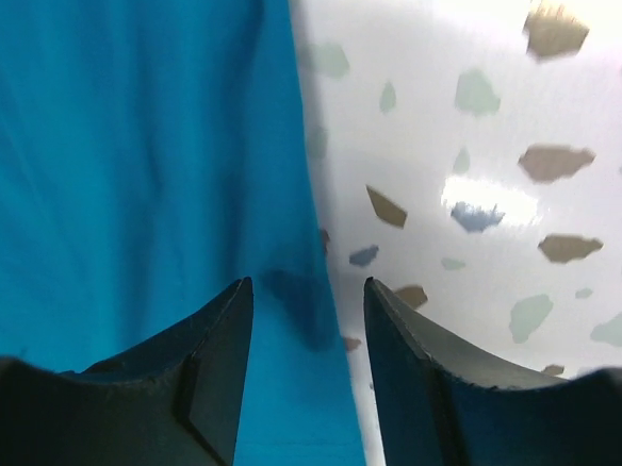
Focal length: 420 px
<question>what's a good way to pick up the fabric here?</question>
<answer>pinch its edge and lift gently</answer>
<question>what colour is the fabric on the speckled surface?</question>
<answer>the fabric is teal blue.</answer>
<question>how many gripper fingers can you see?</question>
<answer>there are two gripper fingers in view.</answer>
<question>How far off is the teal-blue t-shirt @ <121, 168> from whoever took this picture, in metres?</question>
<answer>That's 0.152 m.</answer>
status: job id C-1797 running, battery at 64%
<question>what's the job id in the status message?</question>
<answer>C-1797</answer>
